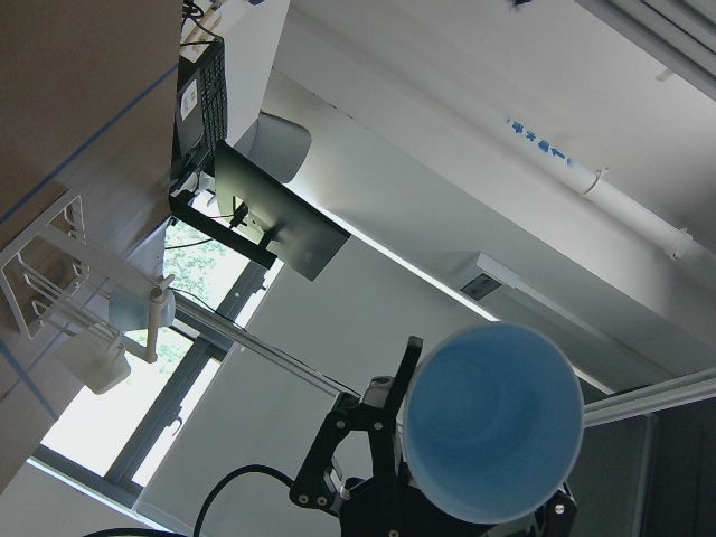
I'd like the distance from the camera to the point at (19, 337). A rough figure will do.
75 centimetres
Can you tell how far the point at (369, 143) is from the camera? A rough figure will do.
242 centimetres
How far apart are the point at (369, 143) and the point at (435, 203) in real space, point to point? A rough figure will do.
43 centimetres
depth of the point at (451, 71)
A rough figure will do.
262 centimetres
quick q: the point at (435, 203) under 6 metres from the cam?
yes
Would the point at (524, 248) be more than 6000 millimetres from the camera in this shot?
no
